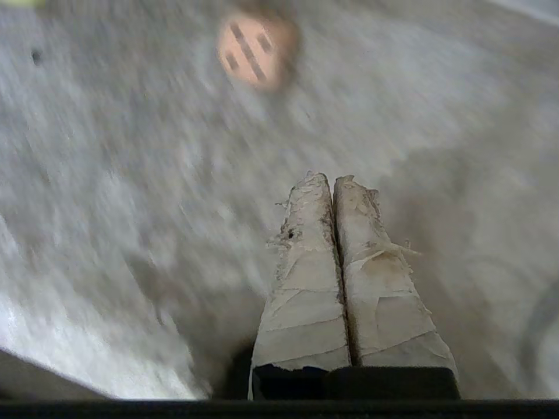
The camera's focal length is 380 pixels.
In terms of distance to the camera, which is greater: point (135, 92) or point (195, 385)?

point (195, 385)

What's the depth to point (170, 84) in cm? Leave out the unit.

38.2

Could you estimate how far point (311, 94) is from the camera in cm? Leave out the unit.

34.5

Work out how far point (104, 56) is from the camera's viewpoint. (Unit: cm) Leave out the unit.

38.7

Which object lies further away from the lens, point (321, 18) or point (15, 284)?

point (15, 284)

